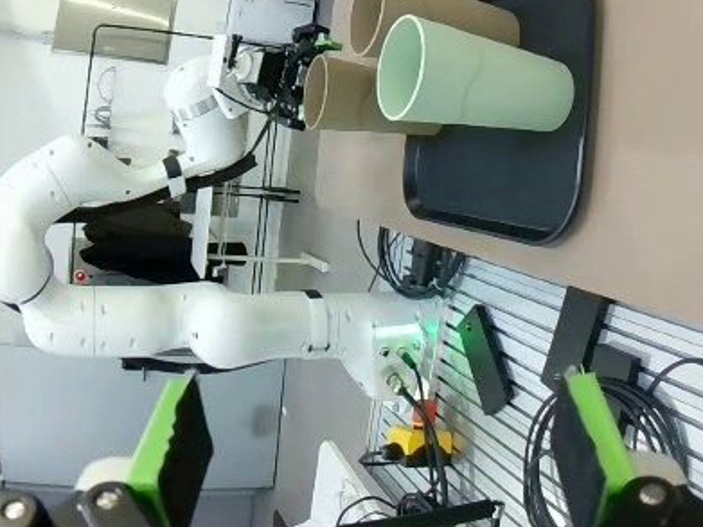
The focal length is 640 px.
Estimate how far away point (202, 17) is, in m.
4.33
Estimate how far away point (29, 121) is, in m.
4.02
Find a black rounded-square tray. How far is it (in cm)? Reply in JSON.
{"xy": [507, 184], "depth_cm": 63.1}
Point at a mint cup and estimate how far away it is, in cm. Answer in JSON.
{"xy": [443, 72], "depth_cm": 48.1}
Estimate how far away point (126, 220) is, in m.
4.01
